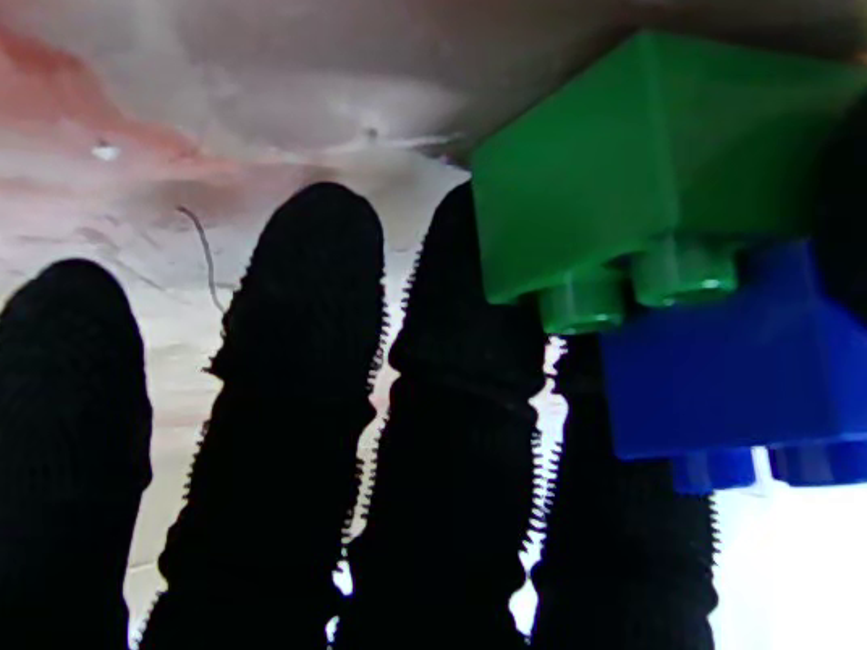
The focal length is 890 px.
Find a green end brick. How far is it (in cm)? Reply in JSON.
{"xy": [647, 172], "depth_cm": 8.1}
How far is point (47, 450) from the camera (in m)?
0.103
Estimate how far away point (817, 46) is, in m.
0.093
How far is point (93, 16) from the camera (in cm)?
7.5
